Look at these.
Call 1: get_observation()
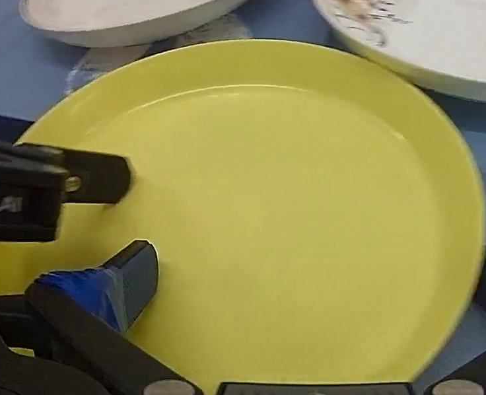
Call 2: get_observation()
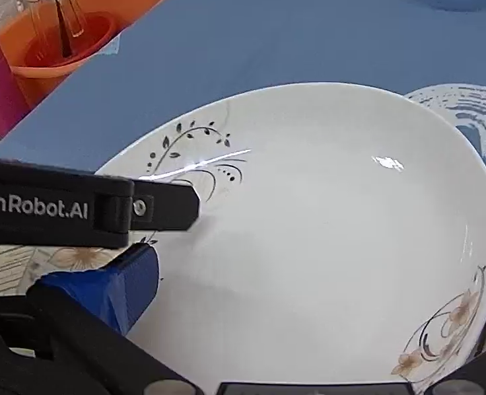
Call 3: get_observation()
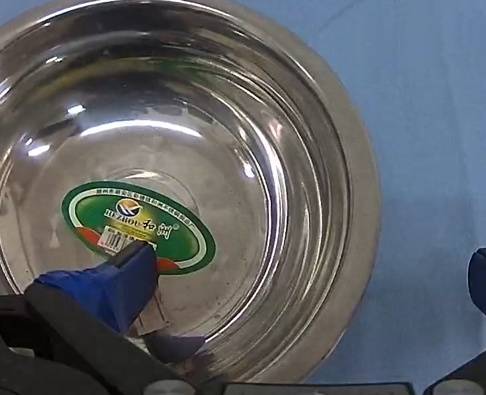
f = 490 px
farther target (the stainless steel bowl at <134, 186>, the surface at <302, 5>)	The surface at <302, 5>.
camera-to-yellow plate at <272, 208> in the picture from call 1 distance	179 mm.
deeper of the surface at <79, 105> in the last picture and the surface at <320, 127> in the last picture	The surface at <79, 105> in the last picture.
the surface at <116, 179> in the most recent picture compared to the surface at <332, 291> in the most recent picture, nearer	The surface at <332, 291> in the most recent picture.
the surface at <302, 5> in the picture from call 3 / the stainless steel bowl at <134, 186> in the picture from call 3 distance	130 mm.
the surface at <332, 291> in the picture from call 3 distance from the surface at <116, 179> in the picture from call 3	77 mm.
